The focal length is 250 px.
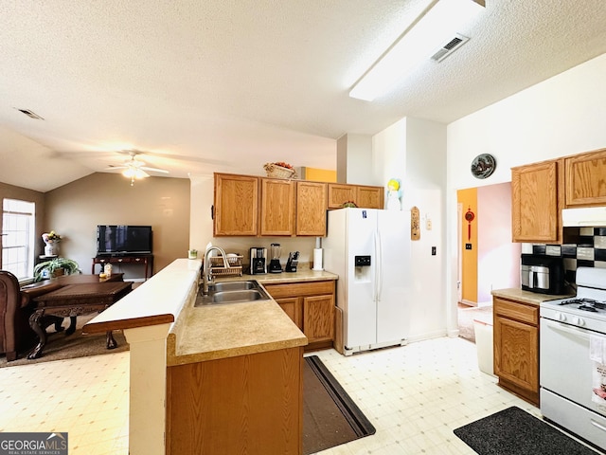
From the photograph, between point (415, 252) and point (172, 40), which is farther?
point (415, 252)

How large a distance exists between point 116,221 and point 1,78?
494 cm

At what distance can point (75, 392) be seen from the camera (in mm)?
2217

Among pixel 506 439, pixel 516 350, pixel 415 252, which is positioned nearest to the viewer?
pixel 506 439

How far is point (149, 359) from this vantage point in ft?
3.26

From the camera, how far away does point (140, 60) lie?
7.05 feet

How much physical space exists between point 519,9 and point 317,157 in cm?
361

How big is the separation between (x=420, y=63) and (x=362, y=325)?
273cm

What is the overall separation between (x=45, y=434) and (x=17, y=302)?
1834 millimetres

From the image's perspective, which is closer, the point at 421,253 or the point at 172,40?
the point at 172,40

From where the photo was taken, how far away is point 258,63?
7.18 feet

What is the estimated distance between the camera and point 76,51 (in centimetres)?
204

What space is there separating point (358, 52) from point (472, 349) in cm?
354

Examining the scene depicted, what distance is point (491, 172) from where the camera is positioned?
2912 mm

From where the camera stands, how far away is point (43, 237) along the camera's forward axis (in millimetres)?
5961

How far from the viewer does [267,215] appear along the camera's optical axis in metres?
3.18

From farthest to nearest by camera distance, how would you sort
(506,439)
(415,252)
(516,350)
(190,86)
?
(415,252) > (190,86) > (516,350) > (506,439)

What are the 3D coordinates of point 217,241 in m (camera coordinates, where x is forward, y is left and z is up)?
(3.33, 1.16, -0.19)

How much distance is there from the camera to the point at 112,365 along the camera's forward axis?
2.70 meters

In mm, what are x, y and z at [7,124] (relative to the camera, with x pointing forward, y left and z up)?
(3518, 4221, 1465)

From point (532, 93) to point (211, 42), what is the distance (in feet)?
10.3

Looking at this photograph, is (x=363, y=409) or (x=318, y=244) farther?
(x=318, y=244)

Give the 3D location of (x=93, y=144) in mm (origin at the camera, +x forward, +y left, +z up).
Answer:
(4352, 3701, 1462)
